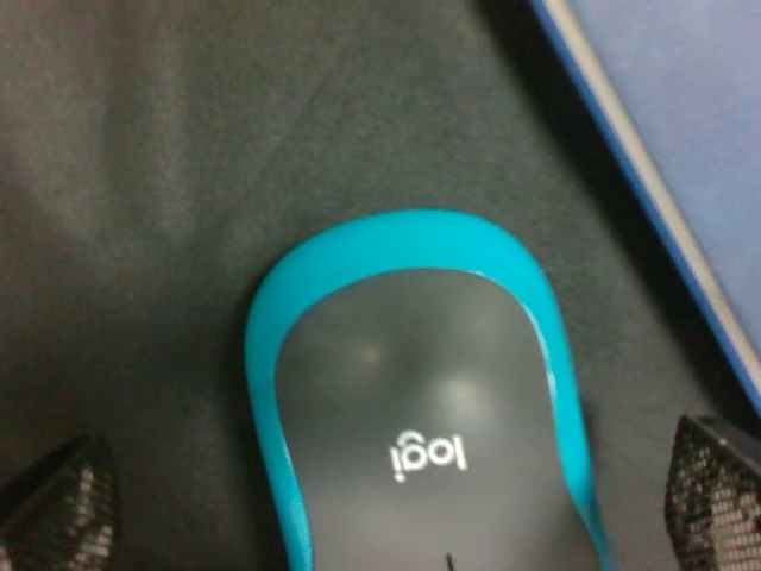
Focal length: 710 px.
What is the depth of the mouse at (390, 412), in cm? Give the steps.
Physical size ≈ 5.3 cm
Edges: (259, 440), (574, 375)
Size in the image = √((574 - 259)² + (440 - 375)²) = 322 px
Depth = focal length × physical size / size in the image = 710 × 5.3 / 322 = 11.7 cm
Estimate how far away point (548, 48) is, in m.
0.13
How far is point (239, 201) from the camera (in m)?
0.13
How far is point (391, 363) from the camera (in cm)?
11.0
